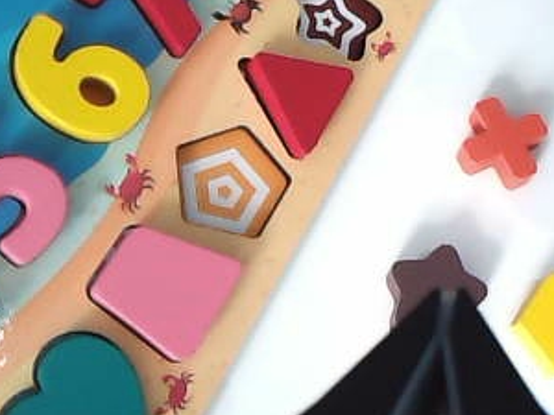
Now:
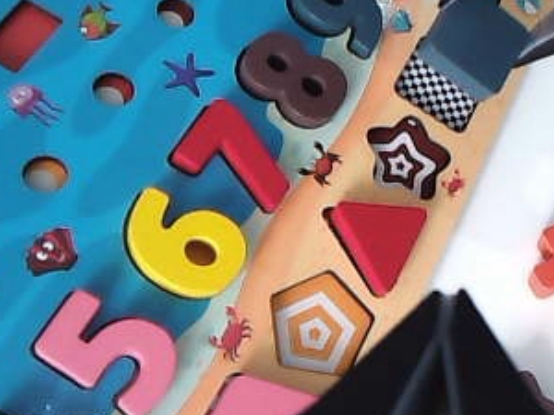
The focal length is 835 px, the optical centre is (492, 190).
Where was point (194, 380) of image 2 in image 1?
[87, 229]
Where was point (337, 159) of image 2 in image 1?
[256, 6]
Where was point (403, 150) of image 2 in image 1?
[331, 5]
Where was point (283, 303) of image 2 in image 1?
[190, 156]
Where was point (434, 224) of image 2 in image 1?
[361, 88]
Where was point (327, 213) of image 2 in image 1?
[243, 63]
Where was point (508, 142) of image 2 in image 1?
[445, 11]
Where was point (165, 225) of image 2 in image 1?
[57, 59]
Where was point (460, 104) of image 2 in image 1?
out of view
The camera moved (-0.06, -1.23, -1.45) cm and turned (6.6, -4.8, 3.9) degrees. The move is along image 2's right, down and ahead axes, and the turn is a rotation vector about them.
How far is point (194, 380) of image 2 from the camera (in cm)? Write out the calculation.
Same point in image 1: (87, 229)
Lens distortion: small
Corrected for the turn = (87, 229) rotated by (-6.6, 4.8, -3.9) degrees = (172, 348)
Shift in y = 348 - 380 = -32 px
Pixels from centre = 348 - 190 = 158 px
Depth = (focal length * move down - pixels from centre * move ahead) / shift = (835 * (-1.23) - 158 * (-1.45)) / (-32) = (-1027.05 - (-229.1)) / (-32) = -797.95 / (-32) = 24.9 cm
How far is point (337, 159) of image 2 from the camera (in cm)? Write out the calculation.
Same point in image 1: (256, 6)
Lens distortion: small
Corrected for the turn = (256, 6) rotated by (-6.6, 4.8, -3.9) degrees = (325, 121)
Shift in y = 121 - 159 = -38 px
Pixels from centre = 121 - 190 = -69 px
Depth = (focal length * move down - pixels from centre * move ahead) / shift = (835 * (-1.23) - (-69) * (-1.45)) / (-38) = (-1027.05 - 100.05) / (-38) = -1127.1 / (-38) = 29.7 cm
